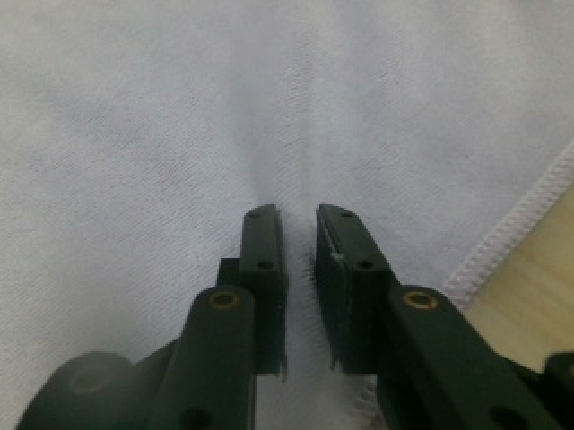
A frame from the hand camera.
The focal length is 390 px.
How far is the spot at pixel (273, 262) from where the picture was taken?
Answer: about 3.2 in
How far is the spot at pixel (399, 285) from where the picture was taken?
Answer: about 3.2 in
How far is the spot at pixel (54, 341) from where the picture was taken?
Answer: about 4.4 in
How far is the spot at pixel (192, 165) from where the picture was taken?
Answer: about 6.1 in
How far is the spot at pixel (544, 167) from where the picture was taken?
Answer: about 5.2 in
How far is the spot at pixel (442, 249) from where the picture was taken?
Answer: about 4.5 in
